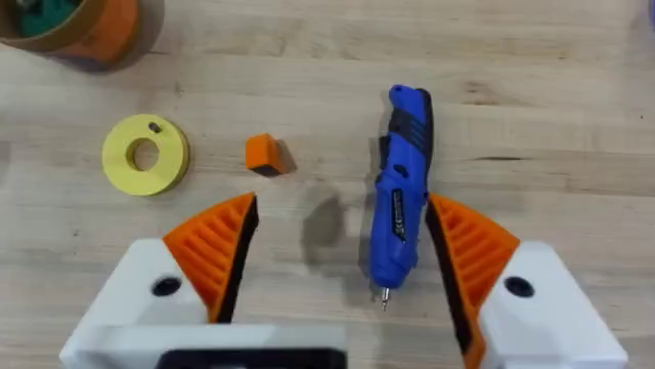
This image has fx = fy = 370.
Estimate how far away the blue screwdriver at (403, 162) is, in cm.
37.7
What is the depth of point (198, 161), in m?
0.424
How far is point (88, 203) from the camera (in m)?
0.422
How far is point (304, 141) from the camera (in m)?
0.424
